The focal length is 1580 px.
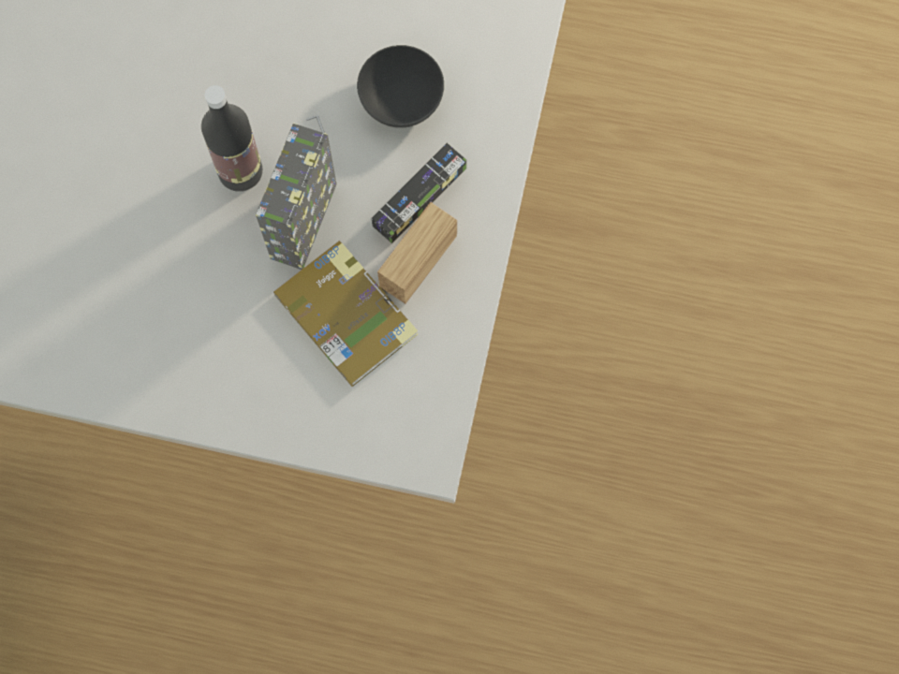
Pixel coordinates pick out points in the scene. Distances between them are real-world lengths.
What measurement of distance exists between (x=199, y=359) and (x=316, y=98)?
49.2cm

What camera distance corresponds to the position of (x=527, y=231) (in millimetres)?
3516

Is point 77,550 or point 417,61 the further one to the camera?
point 77,550

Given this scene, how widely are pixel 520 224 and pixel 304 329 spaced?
1074mm

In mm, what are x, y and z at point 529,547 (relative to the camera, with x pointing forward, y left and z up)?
(3324, -169, -443)

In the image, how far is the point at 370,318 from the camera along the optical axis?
8.359 ft

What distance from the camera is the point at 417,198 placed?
258.2 cm

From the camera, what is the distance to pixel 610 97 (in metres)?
3.605

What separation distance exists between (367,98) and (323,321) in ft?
1.298

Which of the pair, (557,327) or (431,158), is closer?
(431,158)

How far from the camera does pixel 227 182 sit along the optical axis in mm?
2598

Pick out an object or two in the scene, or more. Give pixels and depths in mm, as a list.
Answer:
- box (419, 193): 2585 mm
- bowl (400, 85): 2678 mm

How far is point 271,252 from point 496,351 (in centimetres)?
98.2

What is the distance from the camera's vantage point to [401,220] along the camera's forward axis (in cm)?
257.2

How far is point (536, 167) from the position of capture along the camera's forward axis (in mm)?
3558

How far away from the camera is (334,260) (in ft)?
8.448

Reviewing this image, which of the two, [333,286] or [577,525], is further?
[577,525]

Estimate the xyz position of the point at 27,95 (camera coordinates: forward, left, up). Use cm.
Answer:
(267.6, 71.6, 40.9)
